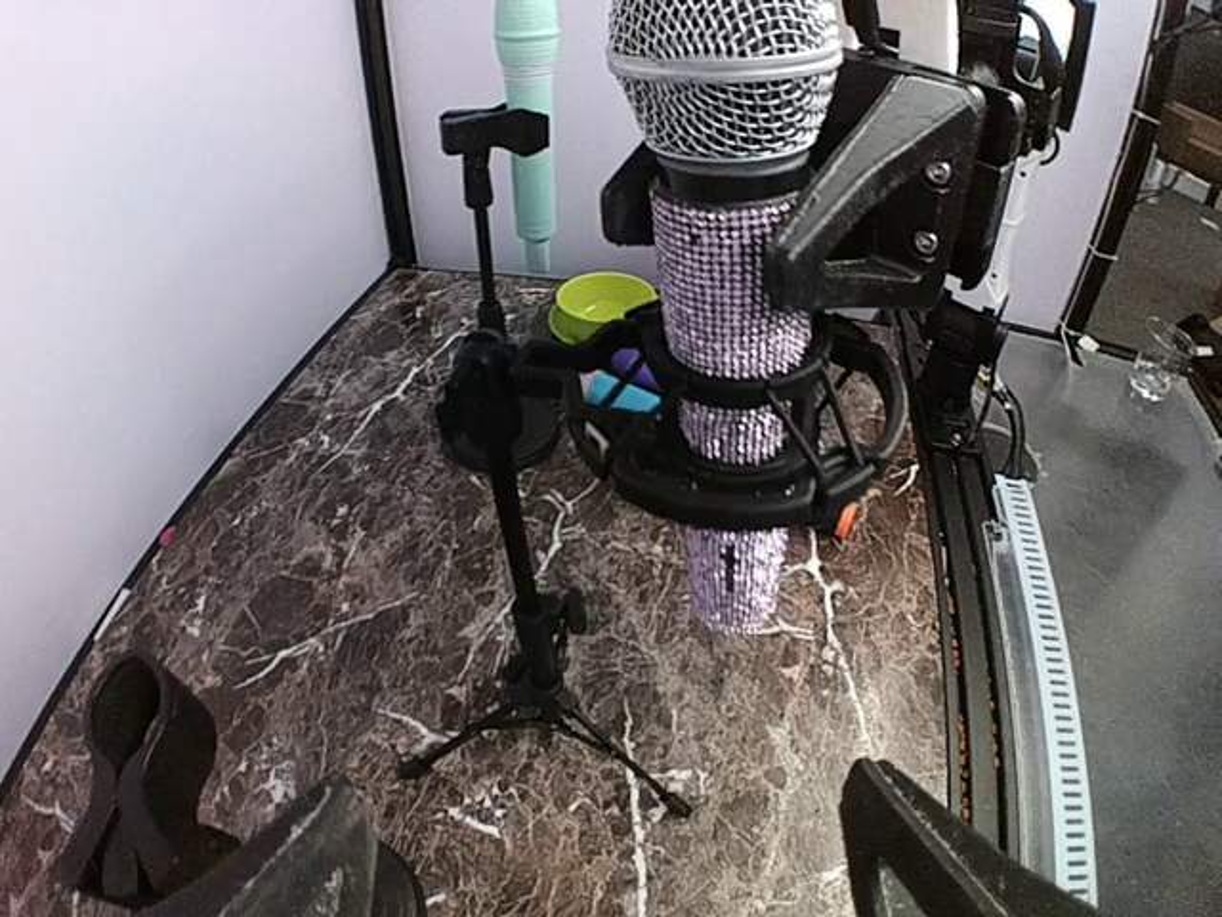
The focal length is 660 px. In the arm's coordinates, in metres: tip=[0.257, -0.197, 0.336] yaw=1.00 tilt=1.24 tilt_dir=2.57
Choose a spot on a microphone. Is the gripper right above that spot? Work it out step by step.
Microphone: at (728, 81)
Spot straight below the gripper: below the picture
Gap right in the picture: about 0.024 m
Gap up in the picture: about 0.095 m
Picture right, in the arm's axes = (cos(yaw), sin(yaw)) = (cos(1.00), sin(1.00)) = (0.540, 0.841)
Picture up, in the arm's axes = (-sin(yaw), cos(yaw)) = (-0.841, 0.540)
Move = gap right * picture right + gap up * picture up = 0.024 * (0.540, 0.841) + 0.095 * (-0.841, 0.540) = (-0.067, 0.071) m
New position = tip + move = (0.257, -0.197) + (-0.067, 0.071) = (0.190, -0.126) m
Length of the move = sqrt((-0.067)^2 + 0.071^2) = 0.098 m
Lined up (within 0.02 m)? 0.098 >= 0.02, so no
